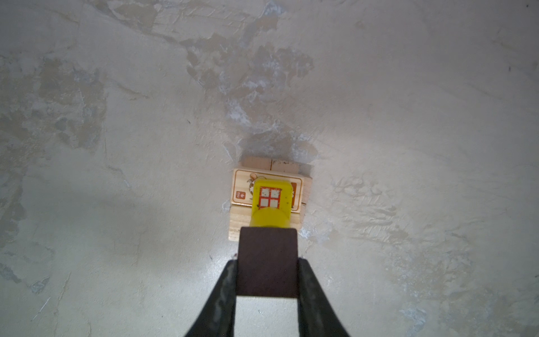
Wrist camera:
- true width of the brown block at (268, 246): 2.9 cm
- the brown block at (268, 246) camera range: 9.6 cm
